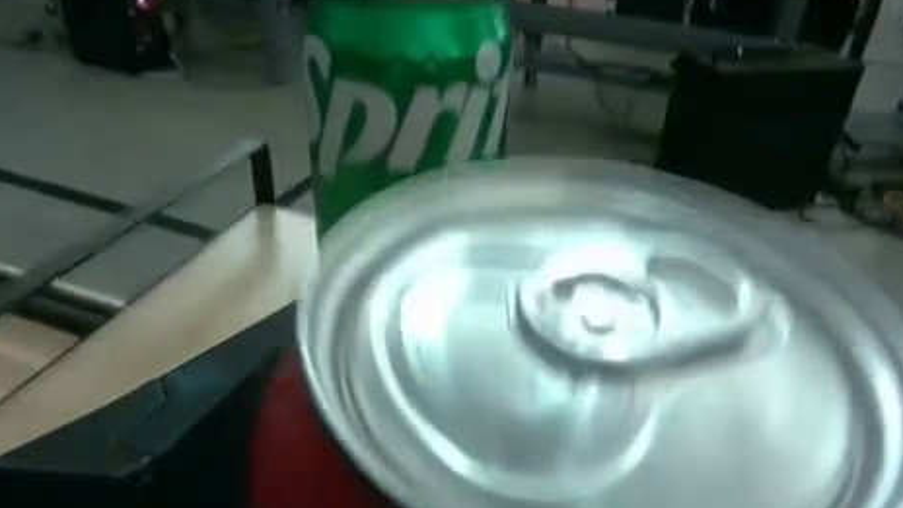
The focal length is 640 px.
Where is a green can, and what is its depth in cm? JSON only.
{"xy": [407, 65], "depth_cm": 17.4}
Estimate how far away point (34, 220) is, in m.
2.06
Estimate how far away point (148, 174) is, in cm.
237.3
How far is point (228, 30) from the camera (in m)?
3.28
